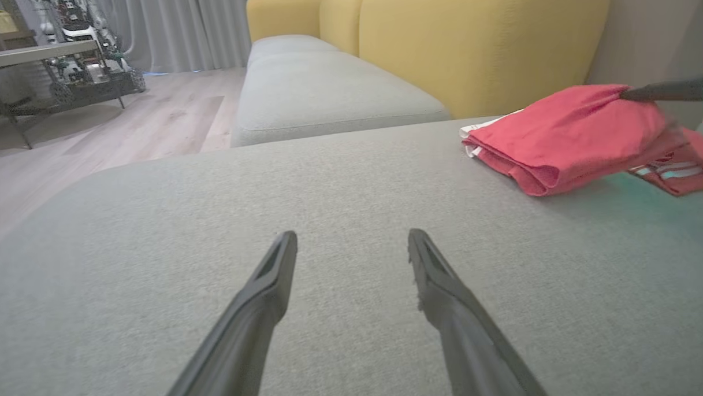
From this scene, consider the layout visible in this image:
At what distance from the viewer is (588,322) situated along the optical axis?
0.198m

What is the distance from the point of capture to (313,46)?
1652mm

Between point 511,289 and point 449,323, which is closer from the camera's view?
point 449,323

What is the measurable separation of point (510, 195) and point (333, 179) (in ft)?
0.638

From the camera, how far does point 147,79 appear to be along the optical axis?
2.910 meters

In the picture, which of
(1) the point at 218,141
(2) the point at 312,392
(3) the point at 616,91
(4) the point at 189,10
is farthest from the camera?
(4) the point at 189,10

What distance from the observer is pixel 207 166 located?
1.274 ft

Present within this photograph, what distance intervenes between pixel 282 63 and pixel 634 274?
1183mm

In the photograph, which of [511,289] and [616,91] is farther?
[616,91]

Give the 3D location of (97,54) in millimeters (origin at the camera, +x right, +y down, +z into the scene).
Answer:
(-2032, -1149, 2125)

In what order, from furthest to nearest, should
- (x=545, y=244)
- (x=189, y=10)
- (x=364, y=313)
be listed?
(x=189, y=10), (x=545, y=244), (x=364, y=313)

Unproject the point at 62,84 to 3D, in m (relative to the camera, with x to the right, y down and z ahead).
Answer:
(-2.242, -0.882, 2.034)

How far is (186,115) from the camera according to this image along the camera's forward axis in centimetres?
179.5

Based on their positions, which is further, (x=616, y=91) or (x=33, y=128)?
(x=33, y=128)

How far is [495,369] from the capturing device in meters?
0.056

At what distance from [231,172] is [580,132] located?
40.3 cm

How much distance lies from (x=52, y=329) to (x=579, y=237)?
0.433 meters

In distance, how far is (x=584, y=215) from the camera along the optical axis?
27.7 centimetres

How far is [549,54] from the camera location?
0.640 m

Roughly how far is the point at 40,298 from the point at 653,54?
1081mm

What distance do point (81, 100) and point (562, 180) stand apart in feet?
9.572

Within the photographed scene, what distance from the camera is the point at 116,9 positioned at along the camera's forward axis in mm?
2796

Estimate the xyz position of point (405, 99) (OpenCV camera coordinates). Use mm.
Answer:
(142, -264, 752)
